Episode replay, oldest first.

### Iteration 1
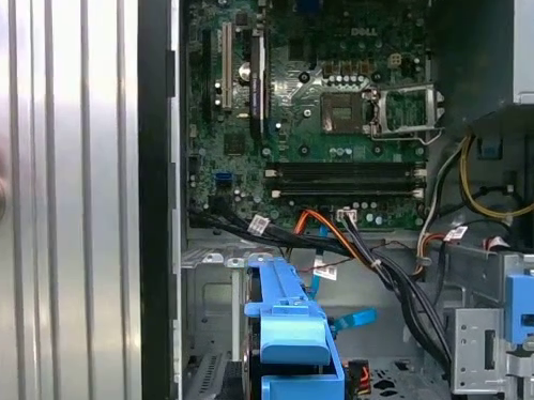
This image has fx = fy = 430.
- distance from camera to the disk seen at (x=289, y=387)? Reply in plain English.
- Measured from the camera, the disk seen at (x=289, y=387) is 10.8 cm away.
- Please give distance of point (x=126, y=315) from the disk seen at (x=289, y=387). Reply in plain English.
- The real-world distance between point (x=126, y=315) and the disk seen at (x=289, y=387) is approximately 39.9 cm.
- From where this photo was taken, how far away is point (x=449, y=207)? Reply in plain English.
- From where the picture was taken, point (x=449, y=207) is about 44.9 cm away.

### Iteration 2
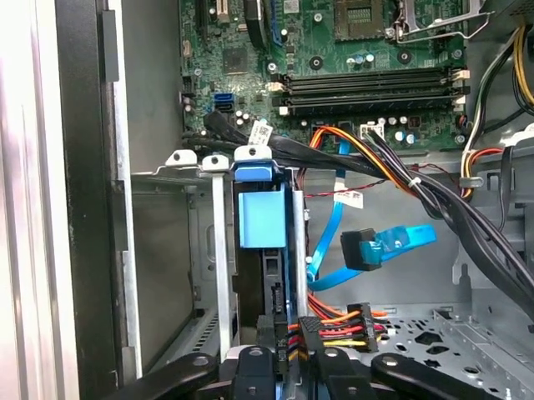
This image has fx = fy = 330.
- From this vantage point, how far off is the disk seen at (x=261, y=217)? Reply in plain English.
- The camera is separated from the disk seen at (x=261, y=217) by 15.4 cm.
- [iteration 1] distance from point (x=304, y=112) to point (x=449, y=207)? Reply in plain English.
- The real-world distance between point (x=304, y=112) and point (x=449, y=207) is approximately 18.2 cm.
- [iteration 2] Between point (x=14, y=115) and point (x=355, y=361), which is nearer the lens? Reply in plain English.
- Depth-wise, of point (x=355, y=361) and point (x=14, y=115), the nearer is point (x=355, y=361).
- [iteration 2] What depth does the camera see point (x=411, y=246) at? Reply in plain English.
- By my estimate, point (x=411, y=246) is 18.1 cm from the camera.
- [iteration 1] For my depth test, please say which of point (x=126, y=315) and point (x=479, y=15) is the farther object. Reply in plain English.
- Of point (x=126, y=315) and point (x=479, y=15), the one farther from the camera is point (x=126, y=315).
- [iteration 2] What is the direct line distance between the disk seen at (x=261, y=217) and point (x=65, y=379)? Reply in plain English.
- The actual distance between the disk seen at (x=261, y=217) and point (x=65, y=379) is close to 32.6 cm.
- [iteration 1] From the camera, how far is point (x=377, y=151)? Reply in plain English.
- Point (x=377, y=151) is at a depth of 44.0 cm.
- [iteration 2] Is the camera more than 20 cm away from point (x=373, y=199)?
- yes
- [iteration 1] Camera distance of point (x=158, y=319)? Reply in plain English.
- Along the camera's viewing axis, point (x=158, y=319) is 28.1 cm out.
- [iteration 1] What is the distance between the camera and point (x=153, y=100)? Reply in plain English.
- The camera sees point (x=153, y=100) at a depth of 28.3 cm.
